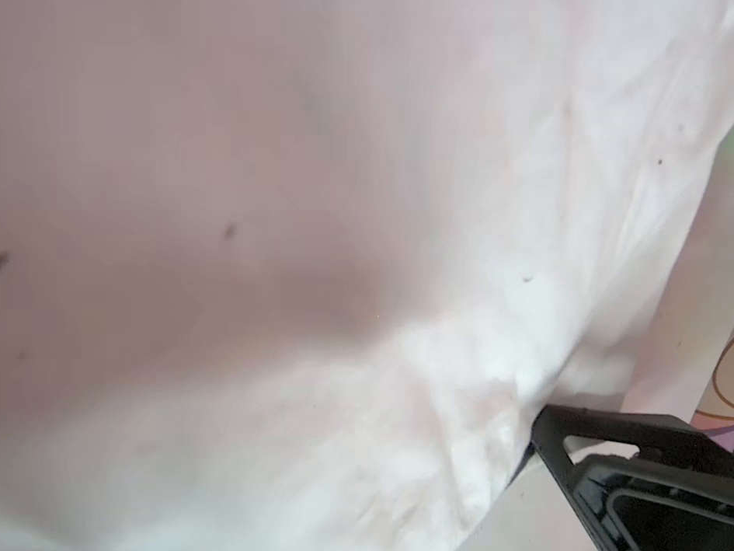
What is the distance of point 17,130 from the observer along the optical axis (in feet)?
0.201

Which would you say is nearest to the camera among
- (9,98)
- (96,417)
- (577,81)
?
(9,98)

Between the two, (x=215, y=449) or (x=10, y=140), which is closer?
(x=10, y=140)

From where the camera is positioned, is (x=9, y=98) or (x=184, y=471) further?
(x=184, y=471)

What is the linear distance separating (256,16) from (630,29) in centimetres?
8.6

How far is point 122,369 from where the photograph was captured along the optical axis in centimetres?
8.1

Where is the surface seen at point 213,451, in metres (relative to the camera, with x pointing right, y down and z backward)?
(-0.029, 0.031, -0.096)

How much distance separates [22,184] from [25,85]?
0.036ft

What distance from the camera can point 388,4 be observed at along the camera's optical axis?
0.079 meters

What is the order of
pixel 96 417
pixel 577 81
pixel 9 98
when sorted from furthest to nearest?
pixel 577 81, pixel 96 417, pixel 9 98

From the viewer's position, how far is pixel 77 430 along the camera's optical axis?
0.079m

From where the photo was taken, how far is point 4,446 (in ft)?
0.239

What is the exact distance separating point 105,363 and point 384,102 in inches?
2.28

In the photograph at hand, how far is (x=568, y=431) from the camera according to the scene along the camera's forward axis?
210 mm

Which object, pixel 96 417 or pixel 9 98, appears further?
pixel 96 417

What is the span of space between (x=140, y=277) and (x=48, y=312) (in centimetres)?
1.3

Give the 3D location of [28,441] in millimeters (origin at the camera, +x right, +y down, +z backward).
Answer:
(-50, 23, -75)

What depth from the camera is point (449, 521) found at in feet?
0.537

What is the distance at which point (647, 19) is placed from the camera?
0.118 m

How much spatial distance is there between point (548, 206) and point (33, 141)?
0.102 metres

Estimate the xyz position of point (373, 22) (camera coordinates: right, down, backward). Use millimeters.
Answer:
(1, -35, -79)

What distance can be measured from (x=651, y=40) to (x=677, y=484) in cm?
13.6

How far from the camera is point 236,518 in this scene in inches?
4.18
